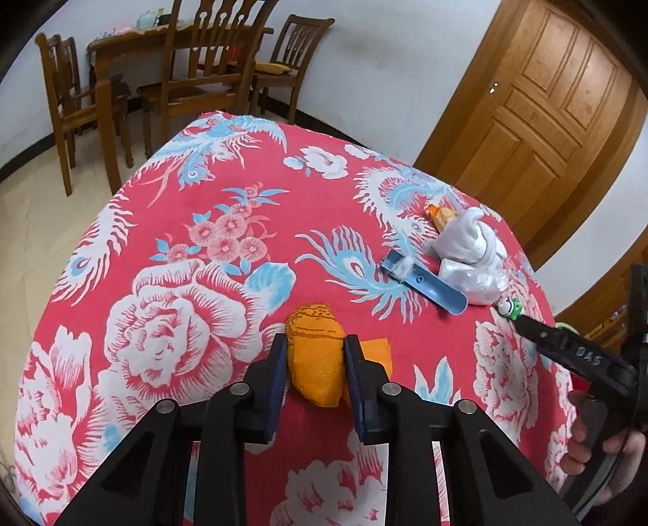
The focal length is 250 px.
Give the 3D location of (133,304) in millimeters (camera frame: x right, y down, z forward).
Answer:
(-107, 16, 116)

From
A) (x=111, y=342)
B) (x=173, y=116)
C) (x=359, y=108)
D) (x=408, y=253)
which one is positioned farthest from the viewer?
(x=359, y=108)

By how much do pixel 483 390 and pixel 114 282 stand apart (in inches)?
10.74

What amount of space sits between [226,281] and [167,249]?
4.9 centimetres

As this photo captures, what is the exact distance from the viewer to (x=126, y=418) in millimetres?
81

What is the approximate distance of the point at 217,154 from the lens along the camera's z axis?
22.1cm

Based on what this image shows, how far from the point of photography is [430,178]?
0.355 m

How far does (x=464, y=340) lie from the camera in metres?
0.174

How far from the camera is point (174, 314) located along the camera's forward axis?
0.402ft

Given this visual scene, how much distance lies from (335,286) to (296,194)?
0.100 metres

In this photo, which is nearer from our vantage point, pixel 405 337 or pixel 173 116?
pixel 405 337

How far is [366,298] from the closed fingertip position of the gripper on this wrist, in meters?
0.055

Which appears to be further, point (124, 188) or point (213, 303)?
point (124, 188)

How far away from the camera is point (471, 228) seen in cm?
17.3

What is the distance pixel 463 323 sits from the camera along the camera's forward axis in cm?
18.5

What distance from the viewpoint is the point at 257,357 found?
12.4 centimetres

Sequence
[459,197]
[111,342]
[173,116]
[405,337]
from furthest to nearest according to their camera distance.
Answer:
[173,116] → [459,197] → [405,337] → [111,342]

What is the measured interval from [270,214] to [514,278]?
0.322 m

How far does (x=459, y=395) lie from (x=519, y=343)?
0.408ft

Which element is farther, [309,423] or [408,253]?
[408,253]

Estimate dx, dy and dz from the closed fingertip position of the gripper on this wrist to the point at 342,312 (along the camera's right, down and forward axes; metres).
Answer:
(0.016, -0.012, 0.026)

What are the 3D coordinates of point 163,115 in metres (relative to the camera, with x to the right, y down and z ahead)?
(-0.573, -0.598, 0.646)

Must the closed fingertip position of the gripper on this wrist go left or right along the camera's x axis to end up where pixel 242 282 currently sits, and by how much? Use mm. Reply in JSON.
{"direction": "left", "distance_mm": 46}

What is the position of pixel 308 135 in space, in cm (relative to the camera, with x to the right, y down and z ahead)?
(-1.4, -19.7, 30.9)

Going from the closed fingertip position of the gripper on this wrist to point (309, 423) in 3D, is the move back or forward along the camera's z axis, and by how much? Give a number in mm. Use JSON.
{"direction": "back", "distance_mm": 19}

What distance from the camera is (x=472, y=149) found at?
116.8 cm

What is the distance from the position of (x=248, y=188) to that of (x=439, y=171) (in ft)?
5.228
